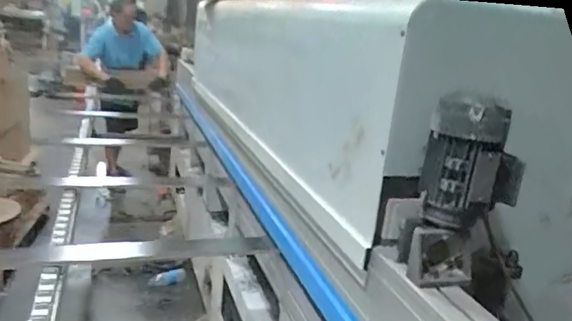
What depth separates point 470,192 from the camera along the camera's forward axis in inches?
30.09

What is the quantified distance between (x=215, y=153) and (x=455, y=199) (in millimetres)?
2270

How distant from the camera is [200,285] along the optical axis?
2.705 m

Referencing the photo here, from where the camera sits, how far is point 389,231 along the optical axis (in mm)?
904

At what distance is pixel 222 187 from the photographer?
2.153m

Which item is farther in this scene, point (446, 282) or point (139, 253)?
point (139, 253)

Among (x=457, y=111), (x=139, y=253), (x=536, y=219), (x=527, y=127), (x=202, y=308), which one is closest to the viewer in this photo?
(x=457, y=111)

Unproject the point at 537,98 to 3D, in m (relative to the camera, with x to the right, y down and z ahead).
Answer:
(0.427, -0.106, 0.866)

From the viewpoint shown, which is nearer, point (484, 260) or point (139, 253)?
point (484, 260)

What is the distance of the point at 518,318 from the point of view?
0.950 metres

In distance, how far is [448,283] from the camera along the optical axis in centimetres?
80.0

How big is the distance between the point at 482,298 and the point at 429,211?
26.0 cm

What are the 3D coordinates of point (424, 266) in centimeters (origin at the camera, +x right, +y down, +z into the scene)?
(21.1, 16.2, 77.8)

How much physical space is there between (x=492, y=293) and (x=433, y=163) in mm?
315

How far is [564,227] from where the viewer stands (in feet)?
3.334

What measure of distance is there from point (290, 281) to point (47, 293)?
59.2cm

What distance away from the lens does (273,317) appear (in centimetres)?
166.7

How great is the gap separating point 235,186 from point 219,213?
1.485 ft

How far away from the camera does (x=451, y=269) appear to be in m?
0.806

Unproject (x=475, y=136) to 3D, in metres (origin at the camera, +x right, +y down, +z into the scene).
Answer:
(0.272, -0.034, 0.730)

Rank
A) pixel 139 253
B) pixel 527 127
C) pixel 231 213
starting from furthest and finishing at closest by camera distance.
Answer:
pixel 231 213, pixel 139 253, pixel 527 127

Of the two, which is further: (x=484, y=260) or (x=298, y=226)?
(x=298, y=226)

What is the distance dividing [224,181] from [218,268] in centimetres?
52.8
